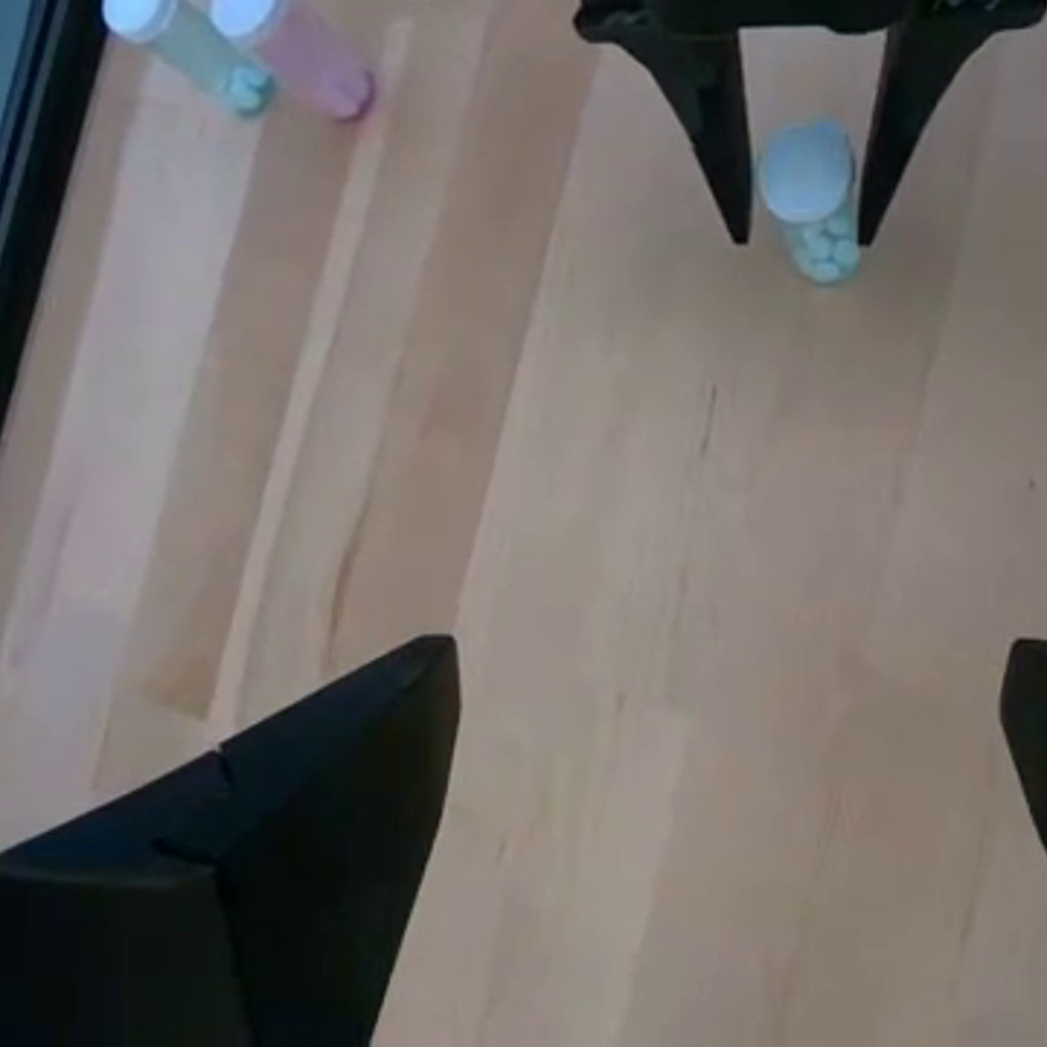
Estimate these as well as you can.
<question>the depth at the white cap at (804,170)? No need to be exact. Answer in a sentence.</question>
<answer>That's 25 centimetres.</answer>
